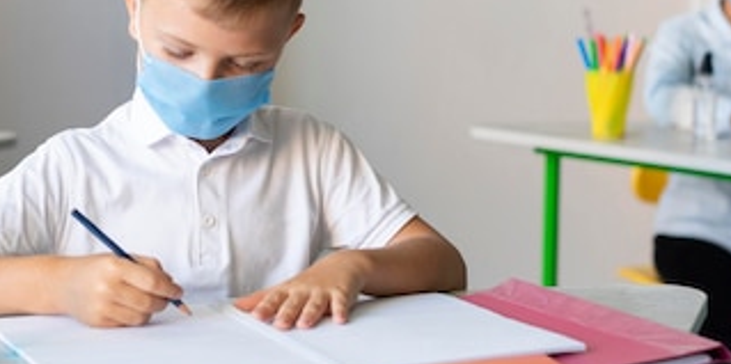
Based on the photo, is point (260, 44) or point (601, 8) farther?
point (601, 8)

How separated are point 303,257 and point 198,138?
178 mm

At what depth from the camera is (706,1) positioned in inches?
168

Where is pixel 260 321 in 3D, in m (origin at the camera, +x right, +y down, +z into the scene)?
(-0.09, 0.12, 1.39)

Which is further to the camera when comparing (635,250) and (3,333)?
(635,250)

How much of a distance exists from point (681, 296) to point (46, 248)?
2.10 feet

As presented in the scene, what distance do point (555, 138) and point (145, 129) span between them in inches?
54.8

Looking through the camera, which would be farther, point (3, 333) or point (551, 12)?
point (551, 12)

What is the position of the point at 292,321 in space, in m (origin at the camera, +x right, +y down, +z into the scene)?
(-0.06, 0.12, 1.38)

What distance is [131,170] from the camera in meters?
1.65

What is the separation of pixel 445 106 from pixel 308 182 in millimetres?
2696

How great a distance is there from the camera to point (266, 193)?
170 centimetres

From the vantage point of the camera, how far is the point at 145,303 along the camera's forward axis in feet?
4.38

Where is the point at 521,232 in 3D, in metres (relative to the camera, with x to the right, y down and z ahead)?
(0.42, 0.14, 4.46)

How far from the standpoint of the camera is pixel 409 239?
1.69 metres

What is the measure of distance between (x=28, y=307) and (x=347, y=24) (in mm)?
3000

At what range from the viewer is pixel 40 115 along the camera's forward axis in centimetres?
403

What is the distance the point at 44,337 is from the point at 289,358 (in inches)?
8.2

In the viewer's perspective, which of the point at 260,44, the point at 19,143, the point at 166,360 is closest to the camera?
the point at 166,360

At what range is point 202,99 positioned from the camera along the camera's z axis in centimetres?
155

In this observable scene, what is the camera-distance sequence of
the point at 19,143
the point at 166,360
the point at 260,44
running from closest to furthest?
the point at 166,360 → the point at 260,44 → the point at 19,143

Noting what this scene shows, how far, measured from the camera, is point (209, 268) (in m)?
1.64

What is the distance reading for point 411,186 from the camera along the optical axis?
14.6ft
